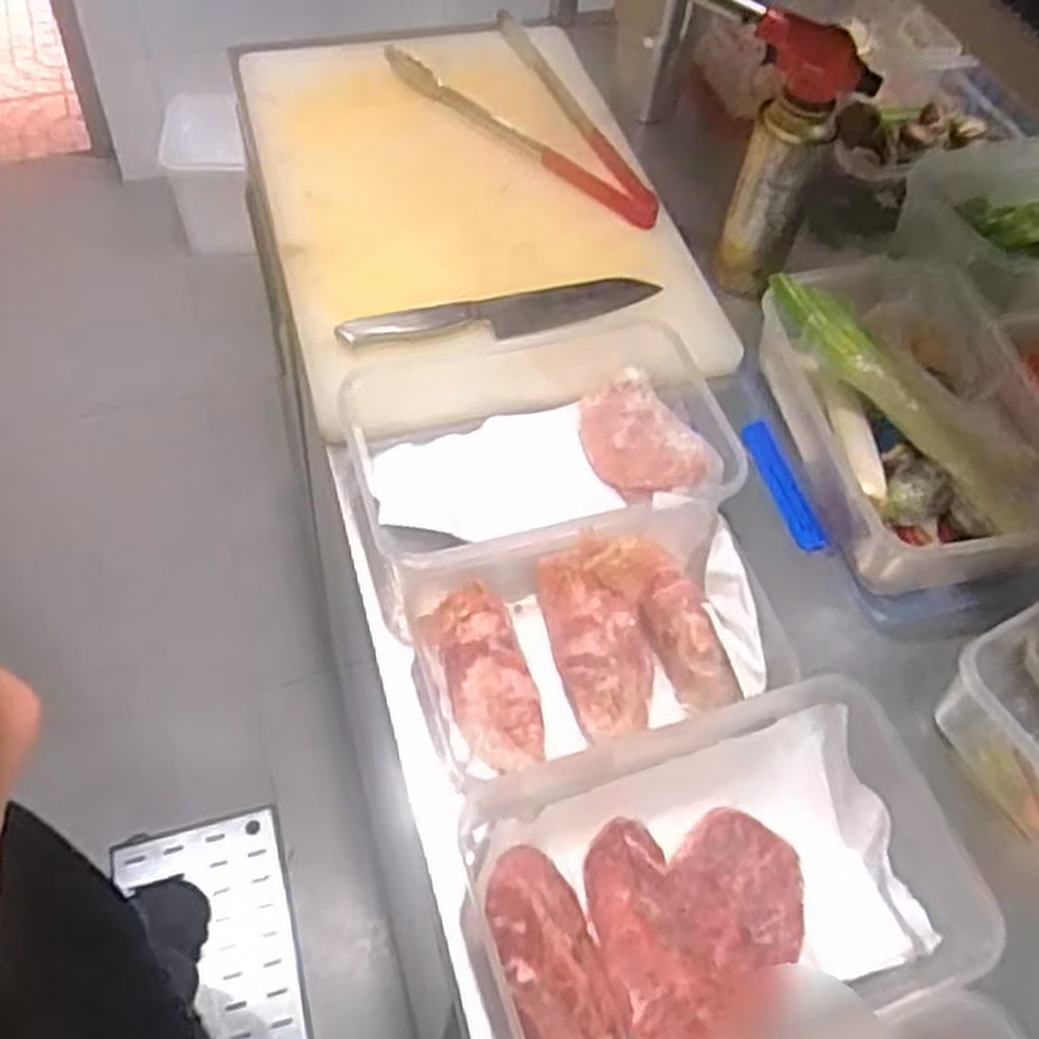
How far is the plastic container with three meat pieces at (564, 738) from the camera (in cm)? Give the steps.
Opposite edges: (427, 726), (765, 593)
Physical span ≈ 22.8 cm
Apparent span = sqrt((765 - 427)^2 + (726 - 593)^2) = 363 px
Focal length ≈ 990 px
Depth = focal length * physical span / apparent span = 990 * 22.8 / 363 = 62.2 cm
